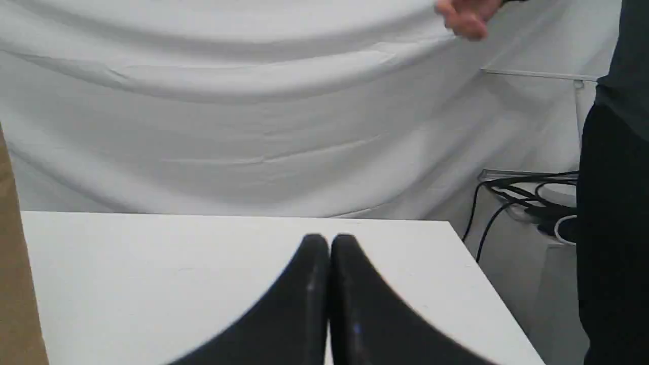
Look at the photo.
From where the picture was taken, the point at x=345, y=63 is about 1.07 meters away.
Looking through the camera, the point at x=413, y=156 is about 1.24 meters away.
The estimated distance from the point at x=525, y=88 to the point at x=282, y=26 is 0.67 meters.
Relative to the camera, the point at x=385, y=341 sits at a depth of 0.07 meters.
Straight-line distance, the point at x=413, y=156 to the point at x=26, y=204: 1.00 meters.
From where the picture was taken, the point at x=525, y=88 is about 1.24 meters away.
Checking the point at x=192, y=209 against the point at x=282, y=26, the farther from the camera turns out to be the point at x=192, y=209.
